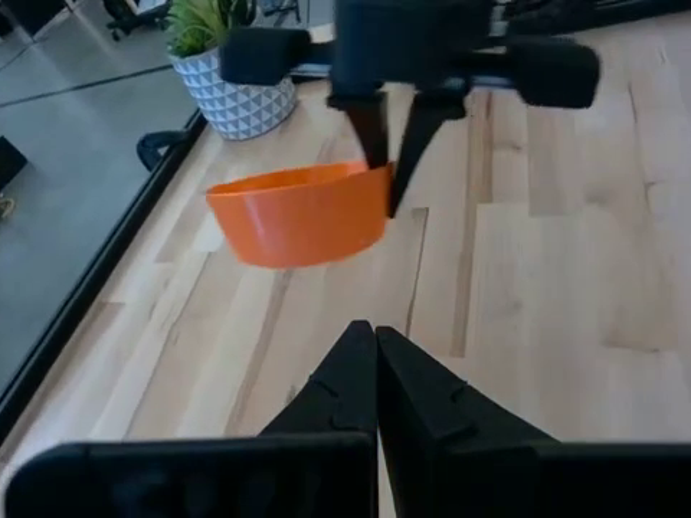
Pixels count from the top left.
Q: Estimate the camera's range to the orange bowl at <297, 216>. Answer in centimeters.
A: 24.1 cm
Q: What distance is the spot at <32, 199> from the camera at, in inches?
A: 106.8 in
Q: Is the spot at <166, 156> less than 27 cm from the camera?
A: no
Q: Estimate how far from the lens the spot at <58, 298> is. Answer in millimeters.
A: 2014 mm
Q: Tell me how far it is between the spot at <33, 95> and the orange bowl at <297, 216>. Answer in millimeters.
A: 4701 mm
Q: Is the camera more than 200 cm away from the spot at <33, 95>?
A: yes
